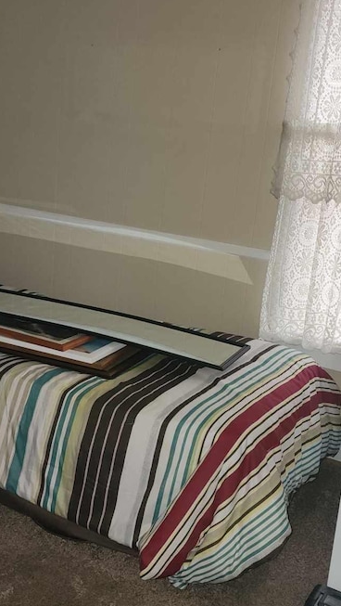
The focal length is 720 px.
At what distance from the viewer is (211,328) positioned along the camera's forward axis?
320 centimetres

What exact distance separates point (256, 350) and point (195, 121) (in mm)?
1072

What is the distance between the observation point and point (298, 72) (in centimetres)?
278

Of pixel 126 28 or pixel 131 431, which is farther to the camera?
pixel 126 28

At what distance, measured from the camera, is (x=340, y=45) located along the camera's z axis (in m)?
2.67

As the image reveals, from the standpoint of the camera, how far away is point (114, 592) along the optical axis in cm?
203

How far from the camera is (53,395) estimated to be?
2107 mm

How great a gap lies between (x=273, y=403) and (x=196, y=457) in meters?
0.39

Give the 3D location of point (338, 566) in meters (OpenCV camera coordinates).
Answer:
(0.42, 0.66, 1.82)

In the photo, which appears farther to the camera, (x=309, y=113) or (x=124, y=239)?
(x=124, y=239)

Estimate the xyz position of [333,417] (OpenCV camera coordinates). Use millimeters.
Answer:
(591, 415, 2632)

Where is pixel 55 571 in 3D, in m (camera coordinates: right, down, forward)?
(-0.34, 0.78, 2.10)

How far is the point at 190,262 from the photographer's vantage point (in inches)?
125

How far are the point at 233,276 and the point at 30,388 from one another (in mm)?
1235

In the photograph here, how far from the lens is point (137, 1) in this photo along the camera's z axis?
3113 millimetres

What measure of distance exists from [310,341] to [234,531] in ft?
3.82

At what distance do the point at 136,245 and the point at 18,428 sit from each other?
1.36 meters

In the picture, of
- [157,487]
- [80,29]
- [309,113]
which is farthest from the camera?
[80,29]

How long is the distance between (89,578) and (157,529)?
1.08ft

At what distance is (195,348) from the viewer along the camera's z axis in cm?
245

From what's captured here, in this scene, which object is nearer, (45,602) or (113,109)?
(45,602)

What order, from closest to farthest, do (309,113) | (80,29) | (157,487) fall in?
(157,487), (309,113), (80,29)

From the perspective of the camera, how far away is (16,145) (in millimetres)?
3532
